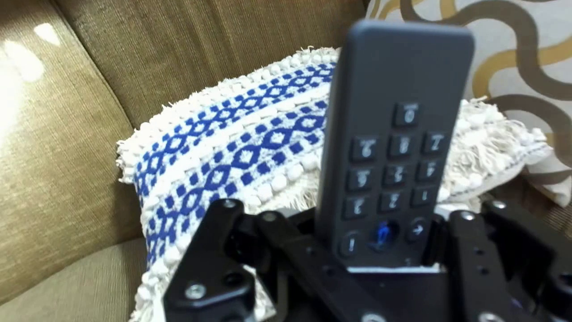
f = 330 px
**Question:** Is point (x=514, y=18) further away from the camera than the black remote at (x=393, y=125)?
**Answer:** yes

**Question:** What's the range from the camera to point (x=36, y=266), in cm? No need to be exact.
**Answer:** Maybe 64 cm.

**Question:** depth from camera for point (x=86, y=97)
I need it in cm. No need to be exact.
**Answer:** I'd say 60 cm.

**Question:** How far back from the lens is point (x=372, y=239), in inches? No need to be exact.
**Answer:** Around 5 in.

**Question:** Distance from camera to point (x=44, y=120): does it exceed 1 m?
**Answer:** no

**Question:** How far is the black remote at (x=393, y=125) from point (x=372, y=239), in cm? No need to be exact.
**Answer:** About 4 cm apart.

